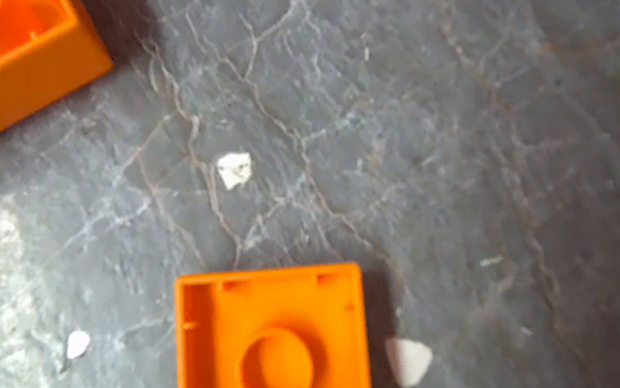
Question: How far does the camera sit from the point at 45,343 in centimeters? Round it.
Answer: ~10 cm

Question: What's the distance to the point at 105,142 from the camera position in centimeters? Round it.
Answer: ~11 cm

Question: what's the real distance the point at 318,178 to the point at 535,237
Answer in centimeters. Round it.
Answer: ~4 cm

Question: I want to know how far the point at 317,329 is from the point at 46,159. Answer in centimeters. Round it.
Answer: ~6 cm

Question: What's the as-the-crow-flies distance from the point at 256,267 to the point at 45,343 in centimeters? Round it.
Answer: ~4 cm

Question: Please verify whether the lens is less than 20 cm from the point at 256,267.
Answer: Yes

